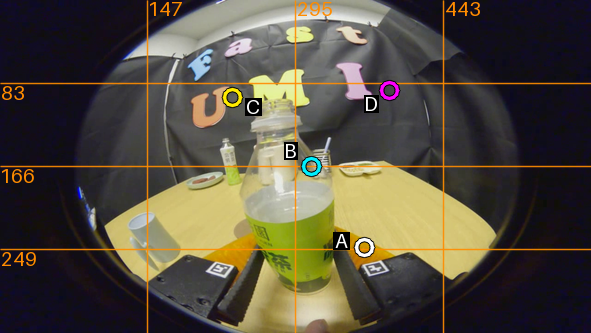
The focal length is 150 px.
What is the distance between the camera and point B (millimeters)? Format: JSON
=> {"result_mm": 96}
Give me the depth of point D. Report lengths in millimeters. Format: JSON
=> {"result_mm": 589}
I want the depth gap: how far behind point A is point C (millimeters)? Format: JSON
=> {"result_mm": 635}
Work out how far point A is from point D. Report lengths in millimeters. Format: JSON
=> {"result_mm": 880}
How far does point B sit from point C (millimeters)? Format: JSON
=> {"result_mm": 900}
